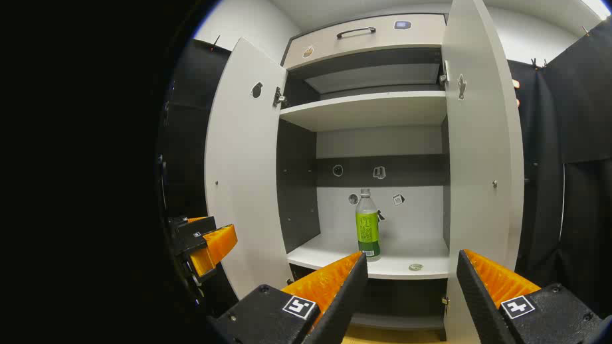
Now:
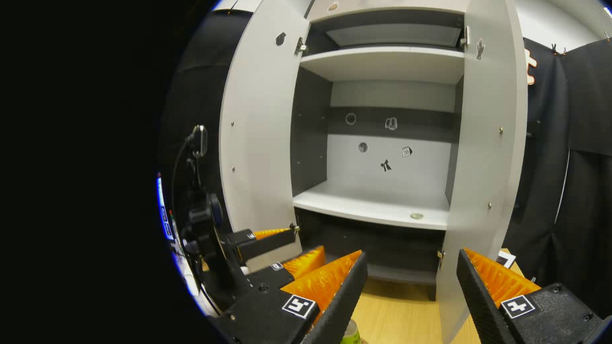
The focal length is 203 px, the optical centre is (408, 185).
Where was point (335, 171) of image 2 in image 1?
[327, 224]
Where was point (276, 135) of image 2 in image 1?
[262, 190]
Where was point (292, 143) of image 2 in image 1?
[279, 199]
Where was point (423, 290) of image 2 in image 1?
[432, 333]
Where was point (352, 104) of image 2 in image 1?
[338, 155]
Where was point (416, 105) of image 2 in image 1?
[403, 151]
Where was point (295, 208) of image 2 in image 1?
[290, 265]
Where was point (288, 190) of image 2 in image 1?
[281, 246]
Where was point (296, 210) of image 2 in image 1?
[292, 267]
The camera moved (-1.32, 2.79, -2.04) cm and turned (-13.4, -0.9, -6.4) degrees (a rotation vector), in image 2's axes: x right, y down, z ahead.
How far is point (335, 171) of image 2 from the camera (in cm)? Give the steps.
Same point in image 1: (327, 224)
Lens distortion: too large to triangulate
Estimated depth: about 74.0 cm
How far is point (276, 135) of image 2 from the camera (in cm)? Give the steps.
Same point in image 1: (262, 190)
Lens distortion: too large to triangulate
Estimated depth: about 40.2 cm
